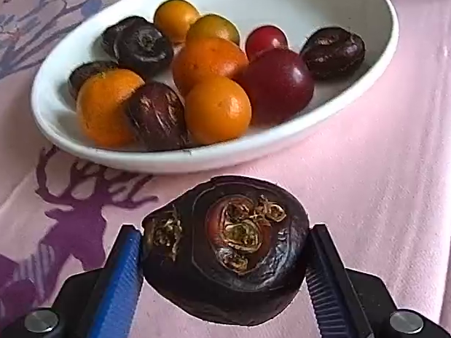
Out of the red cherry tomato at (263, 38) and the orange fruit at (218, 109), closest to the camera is the orange fruit.
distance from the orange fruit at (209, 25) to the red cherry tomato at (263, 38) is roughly 39 millimeters
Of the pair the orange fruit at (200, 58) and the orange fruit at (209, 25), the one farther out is the orange fruit at (209, 25).
